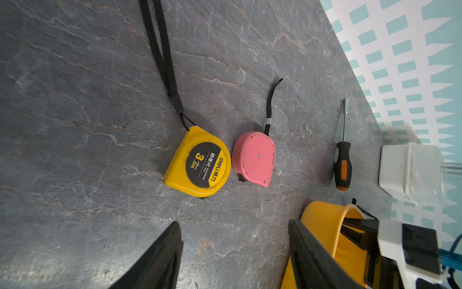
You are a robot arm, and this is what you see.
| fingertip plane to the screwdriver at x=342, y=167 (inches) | 8.4 |
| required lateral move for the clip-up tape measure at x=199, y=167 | left |
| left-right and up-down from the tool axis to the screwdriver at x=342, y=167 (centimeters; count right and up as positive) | 22.7, -11.1 |
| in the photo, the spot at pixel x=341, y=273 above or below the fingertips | below |
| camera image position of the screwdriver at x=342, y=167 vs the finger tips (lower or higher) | higher |
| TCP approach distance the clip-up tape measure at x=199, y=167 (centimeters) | 5.9 |
